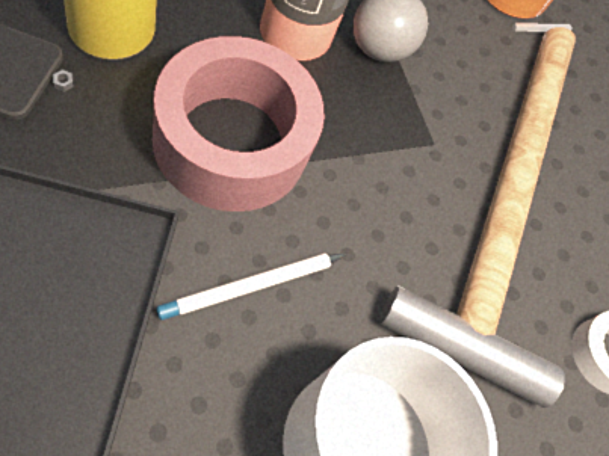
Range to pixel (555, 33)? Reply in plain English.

Roughly 547mm from the viewpoint.

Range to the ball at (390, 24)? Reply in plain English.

Roughly 474mm from the viewpoint.

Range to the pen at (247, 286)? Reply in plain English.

Roughly 406mm from the viewpoint.

